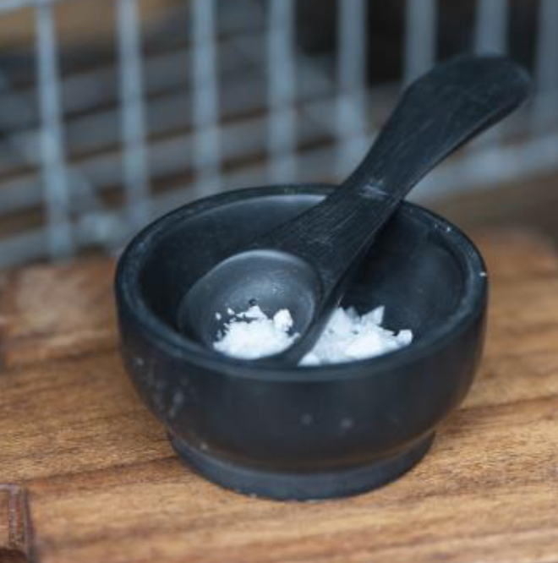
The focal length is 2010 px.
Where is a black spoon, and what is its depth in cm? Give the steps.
Pixel: (356, 205)
Edges: (206, 345), (508, 61)
Apparent size = √((508 - 206)² + (345 - 61)²) = 415 px
Physical size ≈ 8.7 cm
Distance = focal length · physical size / apparent size = 2010 · 8.7 / 415 = 42.1 cm
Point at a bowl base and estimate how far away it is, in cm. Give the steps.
Pixel: (300, 481)
Edges: (196, 471), (419, 461)
Apparent size = √((419 - 196)² + (471 - 461)²) = 223 px
Physical size ≈ 4.6 cm
Distance = focal length · physical size / apparent size = 2010 · 4.6 / 223 = 41.5 cm
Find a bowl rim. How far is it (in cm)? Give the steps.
Pixel: (271, 368)
Edges: (114, 290), (484, 303)
Apparent size = √((484 - 114)² + (303 - 290)²) = 370 px
Physical size ≈ 7.3 cm
Distance = focal length · physical size / apparent size = 2010 · 7.3 / 370 = 39.7 cm
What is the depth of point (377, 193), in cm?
42.9
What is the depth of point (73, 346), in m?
0.477
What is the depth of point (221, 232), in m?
0.436
